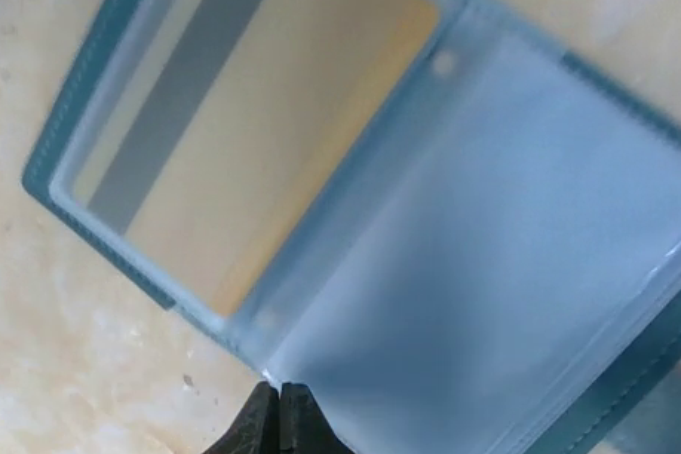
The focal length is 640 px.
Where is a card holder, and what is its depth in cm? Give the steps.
Pixel: (355, 171)
Edge pixels: (101, 9), (651, 385)
Apparent size = sqrt((651 - 101)**2 + (385 - 9)**2) = 666 px
True size ~ 16.0 cm
Distance = focal length * true size / apparent size = 640 * 16.0 / 666 = 15.4 cm
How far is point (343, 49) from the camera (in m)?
0.144
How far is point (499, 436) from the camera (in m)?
0.147
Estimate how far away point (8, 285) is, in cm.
19.1
